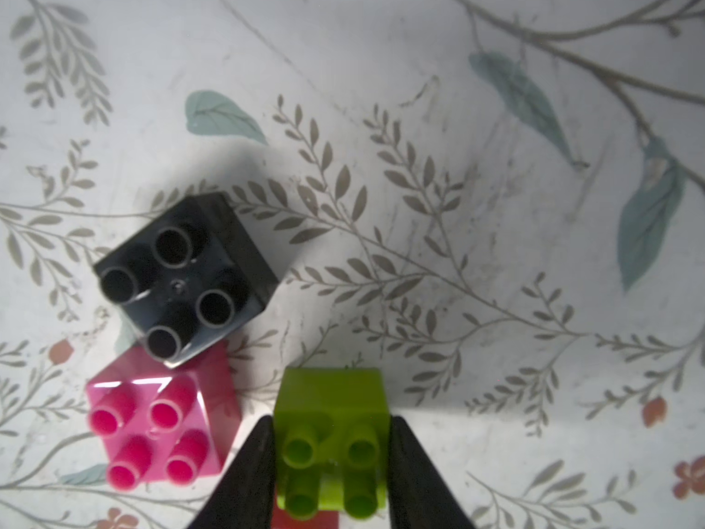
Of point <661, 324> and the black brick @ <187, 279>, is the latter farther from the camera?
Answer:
No
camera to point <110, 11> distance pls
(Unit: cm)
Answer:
Roughly 7.5 centimeters
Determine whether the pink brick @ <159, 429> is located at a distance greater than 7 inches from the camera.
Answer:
No
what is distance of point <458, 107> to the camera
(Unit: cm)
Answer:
Roughly 8.4 centimeters
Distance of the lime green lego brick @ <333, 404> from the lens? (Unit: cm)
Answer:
Roughly 8.5 centimeters
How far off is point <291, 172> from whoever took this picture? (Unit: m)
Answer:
Roughly 0.087 meters
